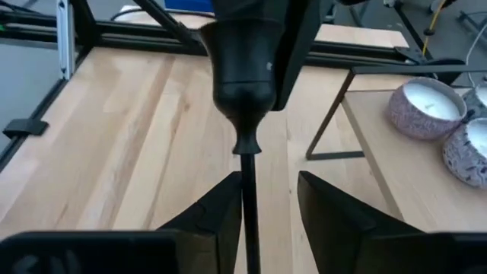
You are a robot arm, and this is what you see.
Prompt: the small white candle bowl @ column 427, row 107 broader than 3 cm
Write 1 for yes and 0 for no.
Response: 1

